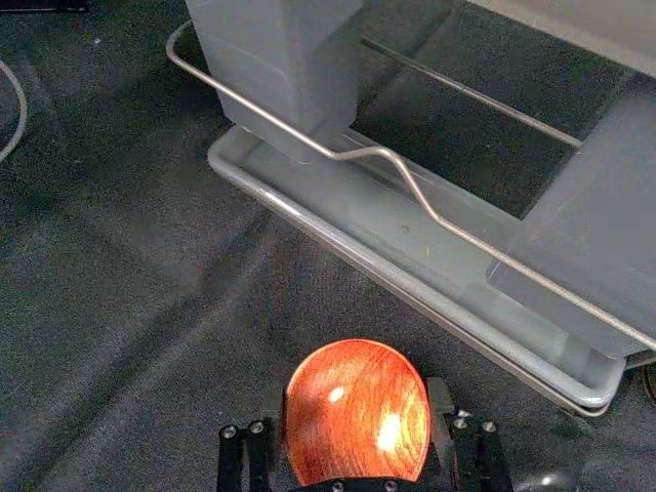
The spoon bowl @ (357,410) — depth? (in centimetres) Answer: 17
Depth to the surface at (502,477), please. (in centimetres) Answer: 11
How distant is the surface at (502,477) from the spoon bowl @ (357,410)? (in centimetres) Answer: 6
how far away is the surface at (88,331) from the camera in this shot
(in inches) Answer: 8
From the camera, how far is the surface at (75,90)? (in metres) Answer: 0.28
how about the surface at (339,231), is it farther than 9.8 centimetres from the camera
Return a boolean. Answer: true
